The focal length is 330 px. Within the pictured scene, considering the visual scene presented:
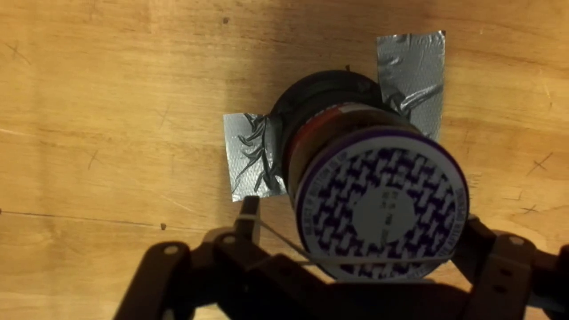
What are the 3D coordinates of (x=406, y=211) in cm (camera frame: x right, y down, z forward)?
(4.8, 2.0, 13.1)

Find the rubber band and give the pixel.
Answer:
[373,261]

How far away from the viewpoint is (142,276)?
9.4 cm

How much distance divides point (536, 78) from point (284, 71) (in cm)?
18.6

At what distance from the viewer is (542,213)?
10.73 inches

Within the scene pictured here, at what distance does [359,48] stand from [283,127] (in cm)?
7.9

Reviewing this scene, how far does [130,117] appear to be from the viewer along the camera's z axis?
0.813 feet

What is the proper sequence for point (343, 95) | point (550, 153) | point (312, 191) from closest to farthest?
point (312, 191)
point (343, 95)
point (550, 153)

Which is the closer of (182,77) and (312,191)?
(312,191)

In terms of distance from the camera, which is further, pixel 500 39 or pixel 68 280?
pixel 68 280

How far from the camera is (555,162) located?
0.852 feet

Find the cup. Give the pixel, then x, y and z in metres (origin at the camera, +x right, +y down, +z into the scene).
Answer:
(377,186), at (0.036, 0.010, 0.128)

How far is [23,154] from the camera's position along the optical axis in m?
0.256

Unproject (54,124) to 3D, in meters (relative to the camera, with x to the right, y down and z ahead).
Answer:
(-0.177, -0.028, 0.249)

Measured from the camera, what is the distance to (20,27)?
0.750ft

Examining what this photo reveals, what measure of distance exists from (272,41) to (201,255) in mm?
169

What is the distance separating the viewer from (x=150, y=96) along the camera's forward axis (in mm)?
243

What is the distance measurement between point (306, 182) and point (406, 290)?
0.053 metres

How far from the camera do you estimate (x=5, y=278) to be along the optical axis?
0.287 metres
